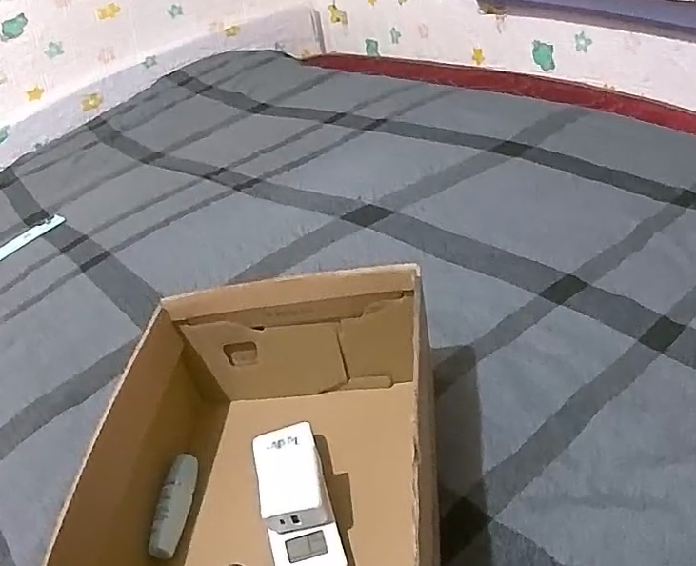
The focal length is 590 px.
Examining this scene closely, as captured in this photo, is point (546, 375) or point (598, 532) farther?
point (546, 375)

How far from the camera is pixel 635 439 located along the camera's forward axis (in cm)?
40.2

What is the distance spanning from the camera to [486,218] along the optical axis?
74.7 cm

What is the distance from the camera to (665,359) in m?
0.473

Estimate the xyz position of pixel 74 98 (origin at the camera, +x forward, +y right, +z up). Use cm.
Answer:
(162.3, -84.4, 61.4)

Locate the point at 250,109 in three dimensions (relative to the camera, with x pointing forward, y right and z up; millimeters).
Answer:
(1451, -254, 452)

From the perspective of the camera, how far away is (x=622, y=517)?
0.344 metres

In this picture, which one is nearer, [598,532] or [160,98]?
[598,532]

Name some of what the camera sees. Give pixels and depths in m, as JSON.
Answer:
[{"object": "grey plaid bed", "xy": [648, 357], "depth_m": 0.480}, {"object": "pale blue strip", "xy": [27, 239], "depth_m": 1.068}]

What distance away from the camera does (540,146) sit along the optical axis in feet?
3.044

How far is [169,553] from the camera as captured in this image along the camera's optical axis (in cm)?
38.2

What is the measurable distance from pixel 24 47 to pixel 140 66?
1.300 feet

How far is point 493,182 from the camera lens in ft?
2.741

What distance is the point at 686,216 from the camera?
684mm

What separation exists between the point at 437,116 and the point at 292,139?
0.939 feet

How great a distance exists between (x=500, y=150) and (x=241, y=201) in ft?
1.395

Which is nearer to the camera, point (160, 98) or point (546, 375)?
point (546, 375)

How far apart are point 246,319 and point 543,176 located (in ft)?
1.771
